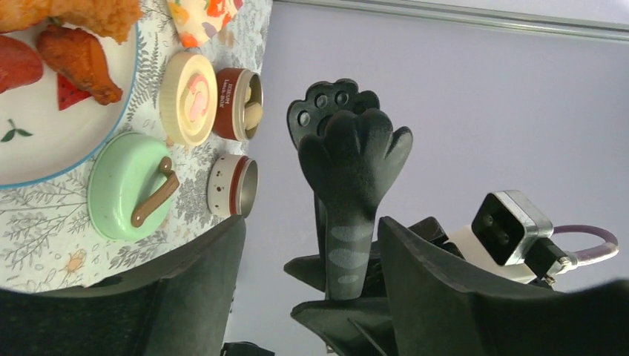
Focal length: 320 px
Gripper's trailing side when heading for the lid @ (x=134, y=183), camera view: right or left?
Right.
Which side, left or right, should the arm veer to avoid clipping the plate @ (x=70, y=133)?
Right.
If you swept your gaze across the photo from one side edge to the other, which edge, left or right, should you start from to reach the plate @ (x=70, y=133) as early as possible?
Left.
